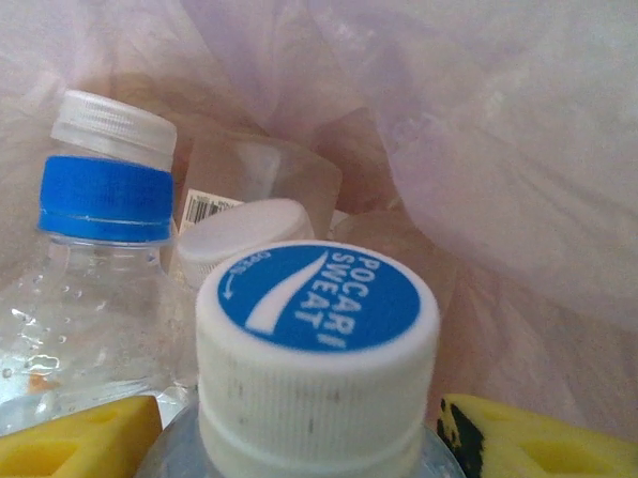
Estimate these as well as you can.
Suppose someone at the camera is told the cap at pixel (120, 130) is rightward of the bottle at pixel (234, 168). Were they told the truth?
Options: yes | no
no
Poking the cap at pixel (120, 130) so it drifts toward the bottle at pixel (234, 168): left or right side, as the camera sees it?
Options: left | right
left
